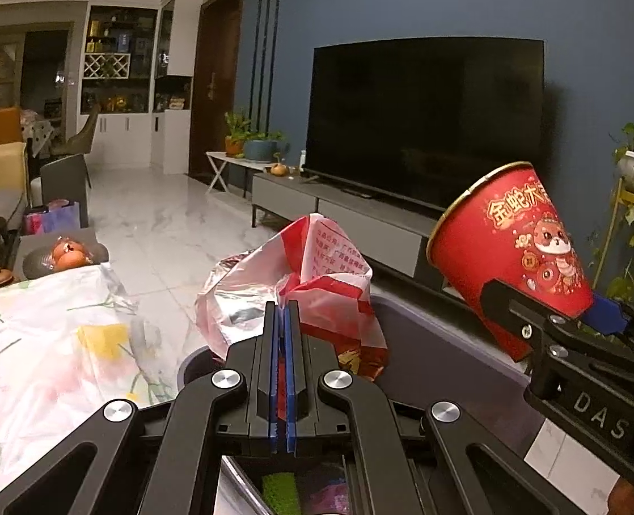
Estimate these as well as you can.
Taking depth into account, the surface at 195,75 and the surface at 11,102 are 255 centimetres apart.
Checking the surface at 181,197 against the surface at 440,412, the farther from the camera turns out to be the surface at 181,197.
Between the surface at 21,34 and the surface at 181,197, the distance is 336 centimetres.
